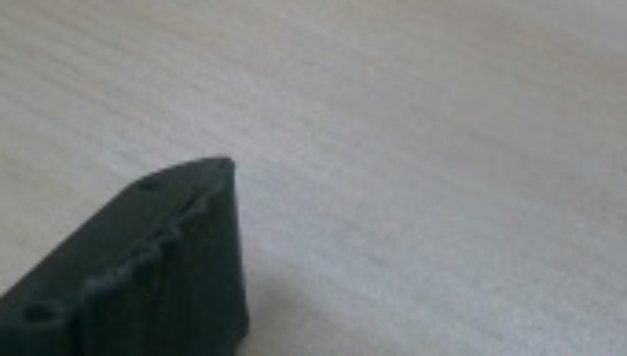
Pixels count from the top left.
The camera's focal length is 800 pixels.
<question>In the actual world, the spot at pixel (x=306, y=53) is how far from the spot at pixel (x=493, y=159)? Tell me briefly.</question>
<answer>I'd say 3.4 centimetres.</answer>
<question>Please compare the spot at pixel (x=104, y=317) and the spot at pixel (x=493, y=159) and say which is nearer to the camera. Tell me briefly.</question>
<answer>The closer one is the spot at pixel (x=104, y=317).</answer>
<question>depth of the spot at pixel (x=27, y=185)
Tell me briefly.</question>
<answer>12.3 centimetres, roughly.</answer>
<question>Please tell me the depth of the spot at pixel (x=423, y=354) as seen from the camera. Tell me briefly.</question>
<answer>Its depth is about 10.2 centimetres.</answer>
<question>Check whether the spot at pixel (x=141, y=233) lies at a greater depth than the spot at pixel (x=306, y=53). Reply YES or NO.</question>
<answer>NO</answer>
<question>Tell me the distance between the camera and the spot at pixel (x=298, y=166). Tell me briefly.</question>
<answer>11.7 centimetres.</answer>
<question>How far is it from the spot at pixel (x=104, y=317) over to the spot at pixel (x=423, y=354)? Tell me briefly.</question>
<answer>Best guess: 4.8 centimetres.</answer>
